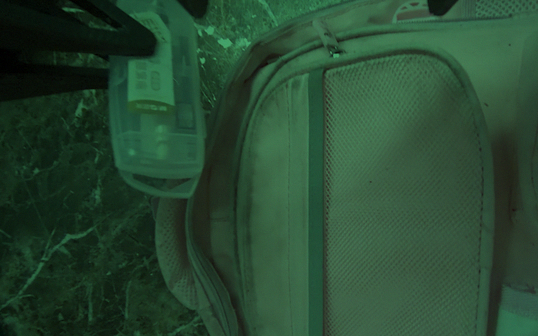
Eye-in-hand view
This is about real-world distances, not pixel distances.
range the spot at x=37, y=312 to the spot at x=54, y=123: 0.22 m.
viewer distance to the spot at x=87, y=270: 0.39 m.
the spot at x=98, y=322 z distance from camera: 0.39 m.
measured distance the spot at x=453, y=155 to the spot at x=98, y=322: 0.41 m.
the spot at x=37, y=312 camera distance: 0.43 m.
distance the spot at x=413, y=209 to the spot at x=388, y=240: 0.02 m.
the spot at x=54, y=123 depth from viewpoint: 0.40 m.
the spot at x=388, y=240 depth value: 0.17 m.
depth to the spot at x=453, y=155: 0.14 m.
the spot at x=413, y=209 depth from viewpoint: 0.16 m.
